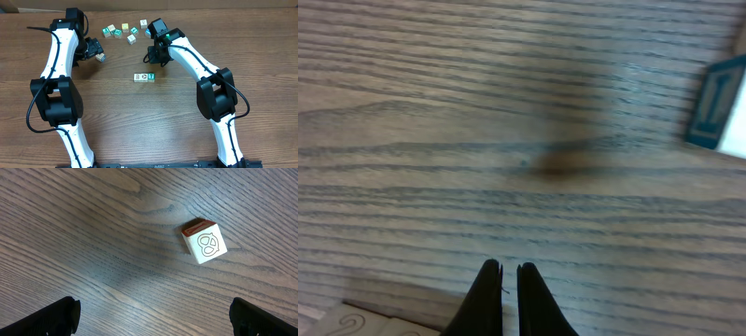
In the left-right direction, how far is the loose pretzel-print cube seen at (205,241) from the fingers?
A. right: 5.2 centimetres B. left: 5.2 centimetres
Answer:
A.
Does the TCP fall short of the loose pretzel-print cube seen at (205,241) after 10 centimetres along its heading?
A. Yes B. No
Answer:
B.
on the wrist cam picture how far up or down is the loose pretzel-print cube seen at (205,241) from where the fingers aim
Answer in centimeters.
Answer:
up: 1.9 centimetres
